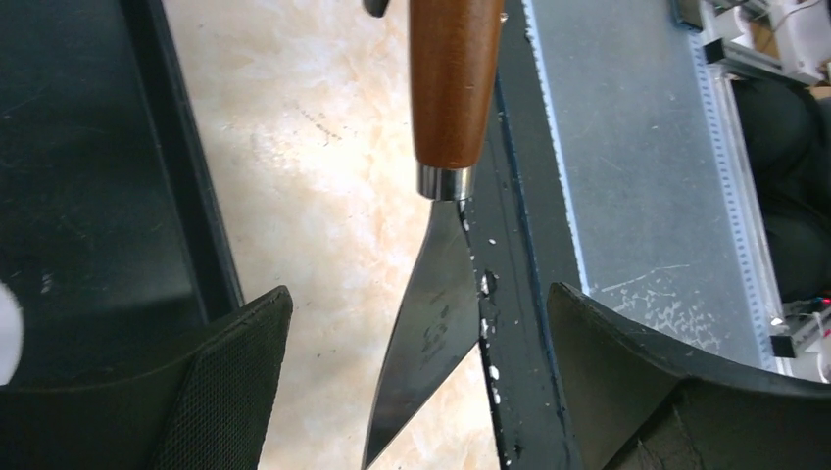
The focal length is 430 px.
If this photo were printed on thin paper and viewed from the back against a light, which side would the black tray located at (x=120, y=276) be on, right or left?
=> Right.
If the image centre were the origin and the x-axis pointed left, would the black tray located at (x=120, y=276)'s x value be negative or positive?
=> Positive.
